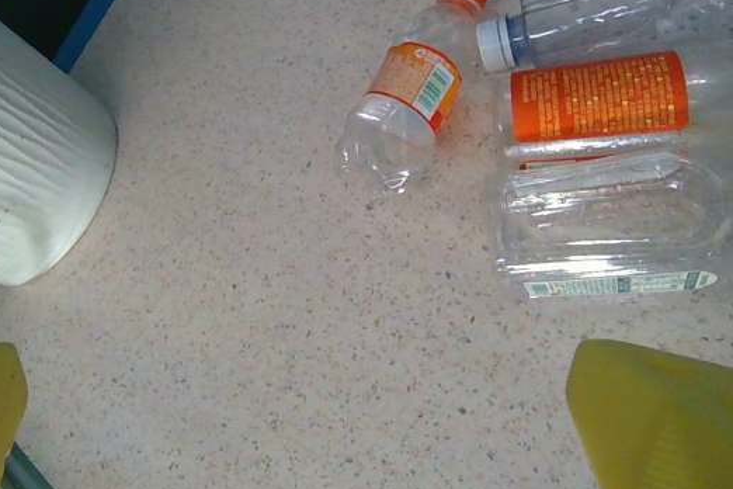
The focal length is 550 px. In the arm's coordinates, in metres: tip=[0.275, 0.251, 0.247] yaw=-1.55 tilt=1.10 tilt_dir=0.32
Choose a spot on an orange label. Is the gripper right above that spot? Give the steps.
Orange label: at (622, 96)
Spot straight below the gripper: (530, 456)
Error right in the image ≈ 0.085 m
Error up in the image ≈ 0.145 m
Image right, in the arm's axes = (cos(yaw), sin(yaw)) = (cos(-1.55), sin(-1.55)) = (0.021, -1.000)
Image up, in the arm's axes = (-sin(yaw), cos(yaw)) = (1.000, 0.021)
Move = error right * image right + error up * image up = 0.085 * (0.021, -1.000) + 0.145 * (1.000, 0.021) = (0.147, -0.082) m
Target = tip + move = (0.275, 0.251) + (0.147, -0.082) = (0.422, 0.169) m
Distance to move = sqrt(0.147^2 + (-0.082)^2) = 0.168 m
Lined up (within 0.02 m)? 0.168 >= 0.02, so no
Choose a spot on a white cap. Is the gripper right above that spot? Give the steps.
White cap: at (494, 45)
Spot straight below the gripper: (530, 456)
Error right in the image ≈ 0.036 m (measured in the arm's xy plane; from this camera angle, the point appears left of the landing spot)
Error up in the image ≈ 0.217 m
Image right, in the arm's axes = (cos(yaw), sin(yaw)) = (cos(-1.55), sin(-1.55)) = (0.021, -1.000)
Image up, in the arm's axes = (-sin(yaw), cos(yaw)) = (1.000, 0.021)
Move = error right * image right + error up * image up = 0.036 * (0.021, -1.000) + 0.217 * (1.000, 0.021) = (0.218, -0.031) m
Target = tip + move = (0.275, 0.251) + (0.218, -0.031) = (0.493, 0.220) m
Distance to move = sqrt(0.218^2 + (-0.031)^2) = 0.220 m
Lined up (within 0.02 m)? 0.220 >= 0.02, so no
